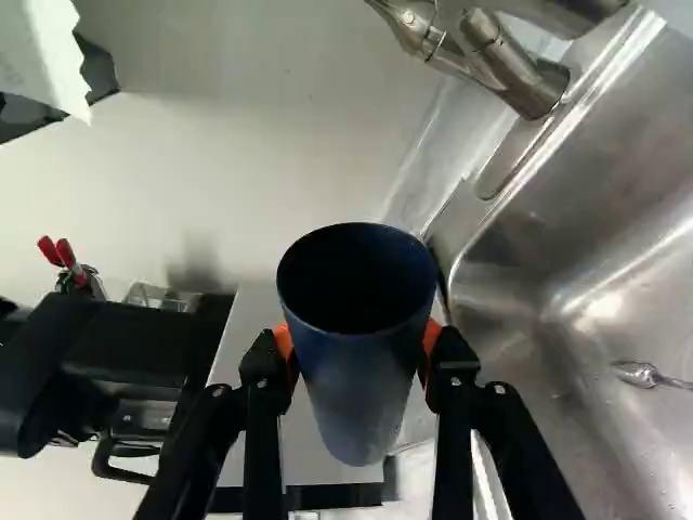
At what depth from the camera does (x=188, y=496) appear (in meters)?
0.085

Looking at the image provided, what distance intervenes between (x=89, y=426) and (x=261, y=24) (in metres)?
0.726

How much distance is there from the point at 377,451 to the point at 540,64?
371 millimetres

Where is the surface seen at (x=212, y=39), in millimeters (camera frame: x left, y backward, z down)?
(182, -321, -293)

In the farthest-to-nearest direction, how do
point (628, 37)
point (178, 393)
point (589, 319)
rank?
point (178, 393) > point (589, 319) > point (628, 37)

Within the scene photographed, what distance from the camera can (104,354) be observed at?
408mm

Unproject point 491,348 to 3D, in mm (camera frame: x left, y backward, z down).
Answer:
(-186, -357, 108)

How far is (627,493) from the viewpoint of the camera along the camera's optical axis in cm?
26.8

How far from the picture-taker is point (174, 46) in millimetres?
325

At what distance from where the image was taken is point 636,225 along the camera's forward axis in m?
0.332

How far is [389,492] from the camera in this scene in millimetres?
430

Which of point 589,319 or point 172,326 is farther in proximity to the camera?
point 172,326

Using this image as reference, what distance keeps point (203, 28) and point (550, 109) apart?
421 millimetres

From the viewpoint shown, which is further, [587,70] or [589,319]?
[589,319]

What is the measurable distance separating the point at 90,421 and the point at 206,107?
23.58 inches

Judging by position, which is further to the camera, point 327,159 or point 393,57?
point 327,159

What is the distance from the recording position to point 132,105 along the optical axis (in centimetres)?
37.3

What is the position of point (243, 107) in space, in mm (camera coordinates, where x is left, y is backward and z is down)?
(167, -379, -239)

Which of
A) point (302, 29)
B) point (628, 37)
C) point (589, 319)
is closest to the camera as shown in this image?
point (628, 37)

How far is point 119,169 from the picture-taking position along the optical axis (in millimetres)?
441

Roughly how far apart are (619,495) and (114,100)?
81.8 cm

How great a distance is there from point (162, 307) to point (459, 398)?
23.86 inches

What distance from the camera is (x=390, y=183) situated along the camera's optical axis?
0.473 m
